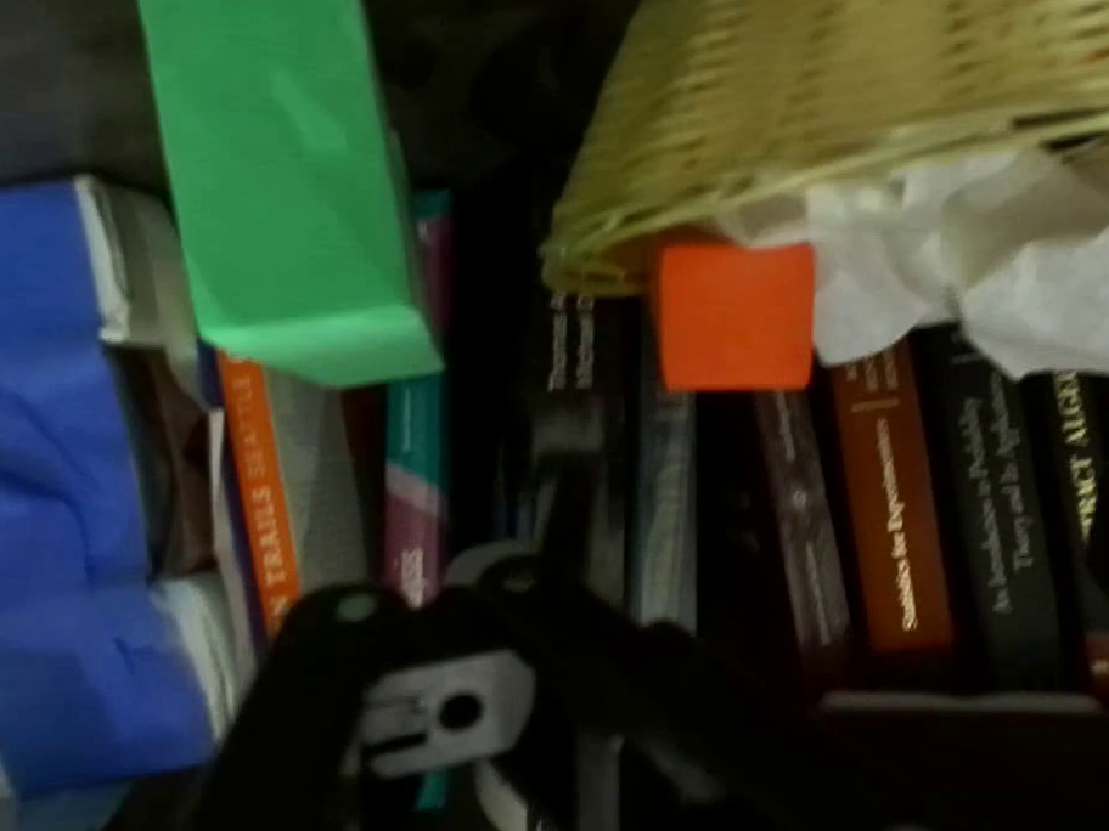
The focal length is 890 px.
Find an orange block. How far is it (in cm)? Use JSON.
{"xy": [736, 317], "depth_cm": 20.6}
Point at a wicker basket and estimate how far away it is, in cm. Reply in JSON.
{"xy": [944, 91], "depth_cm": 14.7}
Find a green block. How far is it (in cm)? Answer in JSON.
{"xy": [285, 176], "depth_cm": 15.5}
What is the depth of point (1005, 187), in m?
0.201
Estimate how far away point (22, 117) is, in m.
0.217
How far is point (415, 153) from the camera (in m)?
0.302
